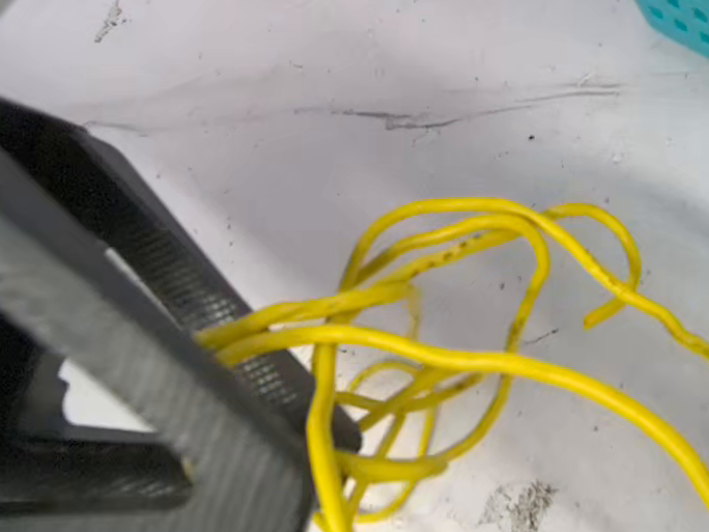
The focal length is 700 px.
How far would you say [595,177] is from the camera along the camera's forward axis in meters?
0.236

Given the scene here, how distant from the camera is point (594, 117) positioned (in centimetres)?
24.6

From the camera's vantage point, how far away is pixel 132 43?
0.392m

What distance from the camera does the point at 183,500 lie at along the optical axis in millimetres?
94

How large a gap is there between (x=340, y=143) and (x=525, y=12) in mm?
92

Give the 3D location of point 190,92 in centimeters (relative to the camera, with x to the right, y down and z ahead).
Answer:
(-7.5, -7.8, 35.3)

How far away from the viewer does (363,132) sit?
0.960ft

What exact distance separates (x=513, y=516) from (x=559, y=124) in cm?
13.2

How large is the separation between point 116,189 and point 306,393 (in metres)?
0.050

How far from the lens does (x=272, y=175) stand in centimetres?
30.5

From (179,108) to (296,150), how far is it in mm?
79

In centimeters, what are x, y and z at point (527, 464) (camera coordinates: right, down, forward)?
(5.4, 5.6, 20.7)

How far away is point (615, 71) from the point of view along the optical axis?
0.250 meters

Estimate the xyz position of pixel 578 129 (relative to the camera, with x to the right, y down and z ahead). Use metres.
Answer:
(0.084, -0.047, 0.247)

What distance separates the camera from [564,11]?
27.2 centimetres

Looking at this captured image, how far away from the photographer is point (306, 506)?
0.307 feet
